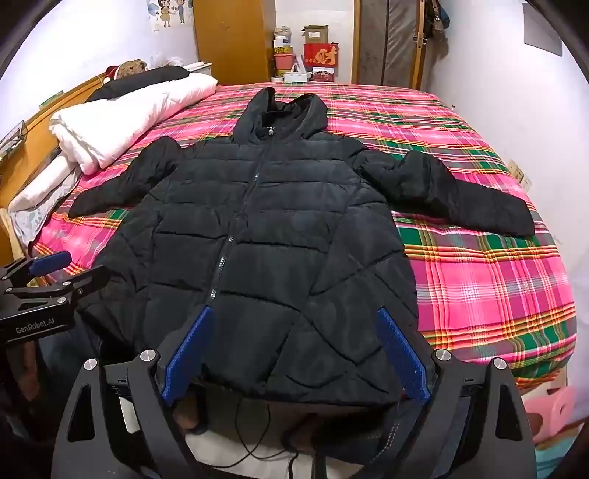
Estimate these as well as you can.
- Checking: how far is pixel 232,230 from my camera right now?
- Its depth is about 309 mm.
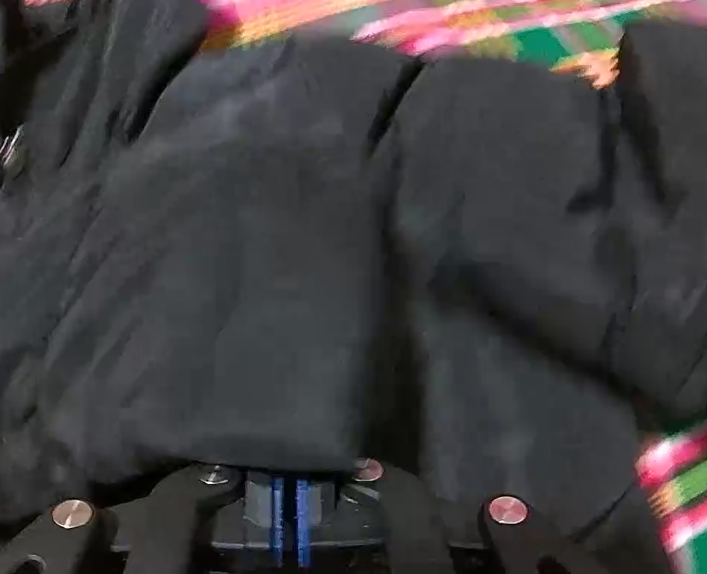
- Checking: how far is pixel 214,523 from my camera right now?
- Its depth is about 74 mm.
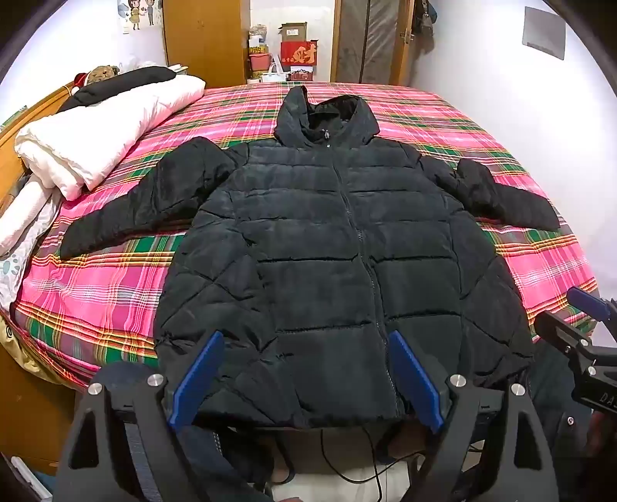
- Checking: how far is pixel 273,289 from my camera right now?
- Its depth is about 249 mm.
